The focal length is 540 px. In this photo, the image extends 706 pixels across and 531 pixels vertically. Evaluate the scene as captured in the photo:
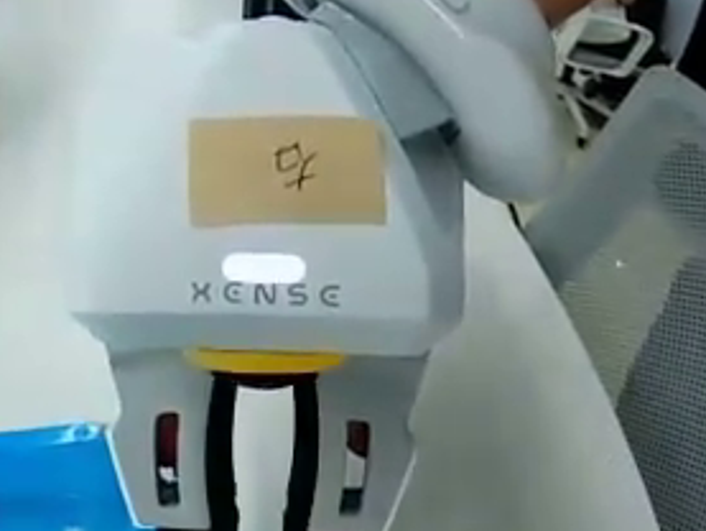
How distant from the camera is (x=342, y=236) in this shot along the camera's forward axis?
0.228 feet

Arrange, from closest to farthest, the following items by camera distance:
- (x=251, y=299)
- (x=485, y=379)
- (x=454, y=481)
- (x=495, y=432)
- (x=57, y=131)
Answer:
(x=251, y=299) < (x=454, y=481) < (x=495, y=432) < (x=485, y=379) < (x=57, y=131)

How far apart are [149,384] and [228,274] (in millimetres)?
79

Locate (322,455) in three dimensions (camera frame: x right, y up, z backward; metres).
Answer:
(-0.008, -0.050, -0.137)

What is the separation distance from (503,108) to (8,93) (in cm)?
65.9

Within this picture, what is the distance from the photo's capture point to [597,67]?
1.857 m

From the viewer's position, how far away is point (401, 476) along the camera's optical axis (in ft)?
0.458

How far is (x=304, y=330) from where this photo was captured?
0.071m

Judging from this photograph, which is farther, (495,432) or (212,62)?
(495,432)

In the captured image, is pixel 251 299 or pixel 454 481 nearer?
pixel 251 299

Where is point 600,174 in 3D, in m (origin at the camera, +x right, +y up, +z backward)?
(0.163, 0.067, -0.329)

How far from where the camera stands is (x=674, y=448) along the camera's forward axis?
0.301 metres

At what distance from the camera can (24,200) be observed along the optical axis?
37.5 cm

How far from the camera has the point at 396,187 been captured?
73mm

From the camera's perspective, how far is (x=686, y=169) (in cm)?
29.3

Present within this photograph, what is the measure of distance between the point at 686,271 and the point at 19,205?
1.588 ft

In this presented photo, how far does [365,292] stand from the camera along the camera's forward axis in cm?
7.0

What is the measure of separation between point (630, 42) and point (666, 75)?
1884mm

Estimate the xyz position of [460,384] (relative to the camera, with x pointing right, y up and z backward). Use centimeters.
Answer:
(5.7, -6.0, -27.7)

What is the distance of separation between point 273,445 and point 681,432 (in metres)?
0.266

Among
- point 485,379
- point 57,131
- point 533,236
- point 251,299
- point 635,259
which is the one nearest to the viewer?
point 251,299

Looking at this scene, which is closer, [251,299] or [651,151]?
[251,299]
